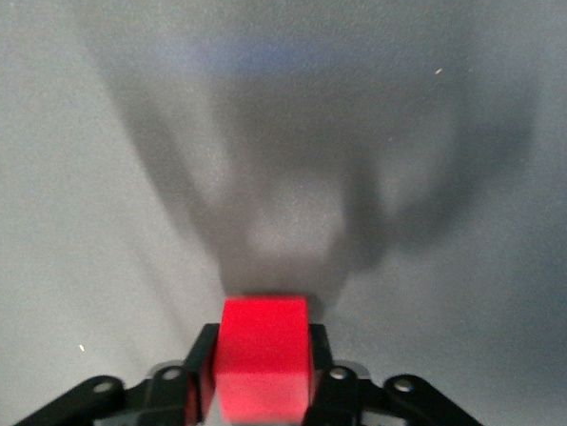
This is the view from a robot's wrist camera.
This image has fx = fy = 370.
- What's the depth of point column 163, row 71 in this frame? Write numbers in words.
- twelve centimetres
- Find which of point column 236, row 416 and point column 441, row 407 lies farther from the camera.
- point column 236, row 416
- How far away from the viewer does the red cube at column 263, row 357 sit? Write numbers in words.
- thirteen centimetres
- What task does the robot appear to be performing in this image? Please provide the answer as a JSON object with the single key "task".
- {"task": "grasping or moving a red block"}
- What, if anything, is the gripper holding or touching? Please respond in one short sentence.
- The gripper is holding a red block between its two black fingers.
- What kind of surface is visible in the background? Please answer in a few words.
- A plain grey surface with shadows
